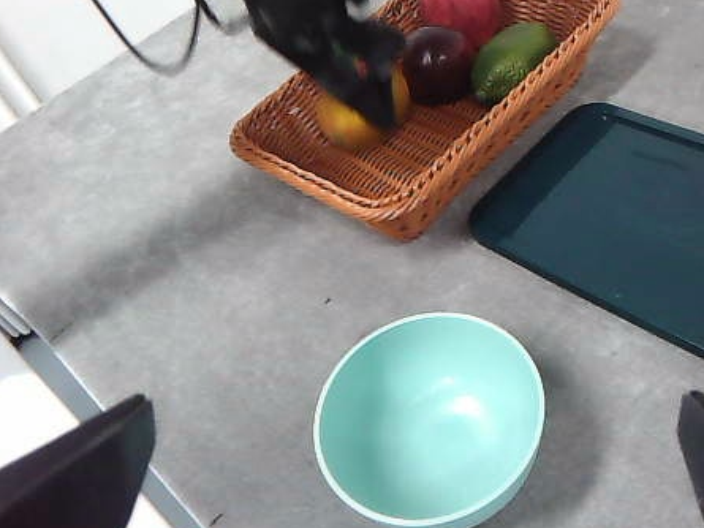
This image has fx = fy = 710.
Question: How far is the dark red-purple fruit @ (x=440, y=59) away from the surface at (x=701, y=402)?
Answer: approx 47.7 cm

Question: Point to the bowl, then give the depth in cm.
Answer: (x=429, y=419), 41.4 cm

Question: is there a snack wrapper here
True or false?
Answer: False.

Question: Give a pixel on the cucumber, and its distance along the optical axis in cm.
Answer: I don't see any cucumber in this image.

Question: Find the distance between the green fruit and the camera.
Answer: 52.5 cm or so.

